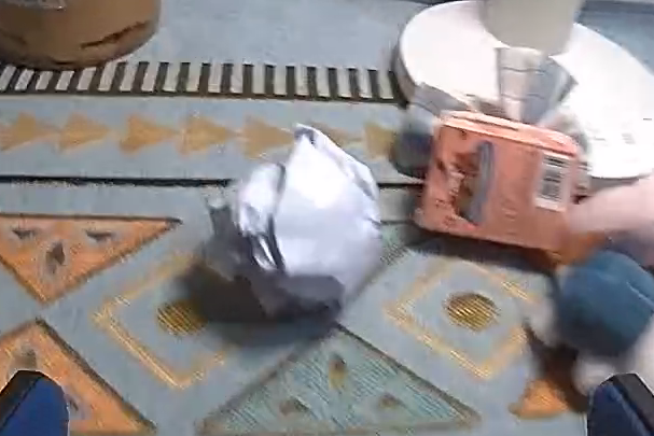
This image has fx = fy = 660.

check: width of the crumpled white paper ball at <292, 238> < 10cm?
yes
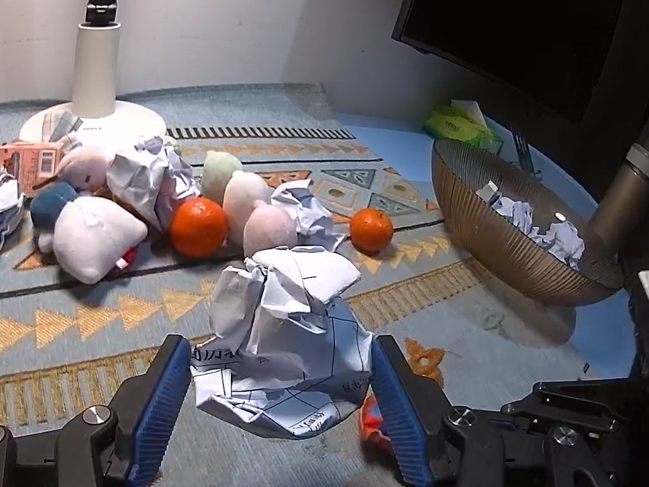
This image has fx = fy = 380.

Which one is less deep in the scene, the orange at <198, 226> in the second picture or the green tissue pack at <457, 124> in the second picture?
orange
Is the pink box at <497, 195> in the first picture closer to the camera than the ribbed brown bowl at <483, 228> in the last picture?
yes
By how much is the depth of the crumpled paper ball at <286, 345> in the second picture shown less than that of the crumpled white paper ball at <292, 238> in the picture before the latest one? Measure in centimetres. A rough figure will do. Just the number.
9
